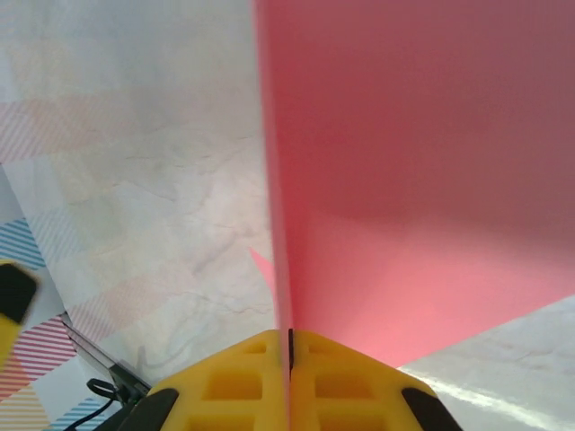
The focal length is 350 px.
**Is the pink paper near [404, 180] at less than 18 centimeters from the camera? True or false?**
true

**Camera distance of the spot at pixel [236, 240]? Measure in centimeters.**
18.6 centimeters

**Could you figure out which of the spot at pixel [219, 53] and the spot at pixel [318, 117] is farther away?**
the spot at pixel [219, 53]

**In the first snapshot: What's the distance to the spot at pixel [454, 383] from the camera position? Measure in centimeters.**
12.8 centimeters

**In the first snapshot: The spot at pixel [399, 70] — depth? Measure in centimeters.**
10.2 centimeters

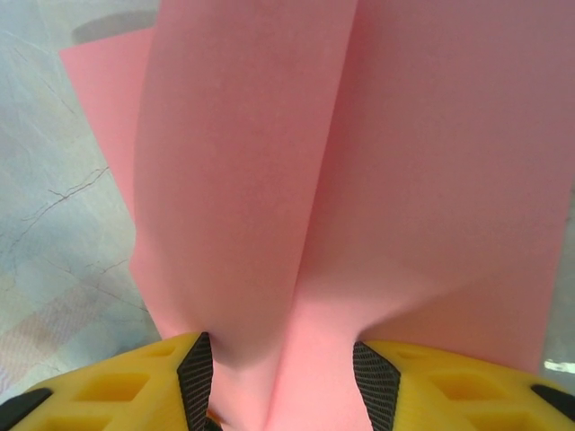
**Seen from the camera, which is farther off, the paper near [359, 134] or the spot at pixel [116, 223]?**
the spot at pixel [116, 223]

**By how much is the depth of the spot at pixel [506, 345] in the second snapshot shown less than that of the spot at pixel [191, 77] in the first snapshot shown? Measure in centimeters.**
9.2 centimeters

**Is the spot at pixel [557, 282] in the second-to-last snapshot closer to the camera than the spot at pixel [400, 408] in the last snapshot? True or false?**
false

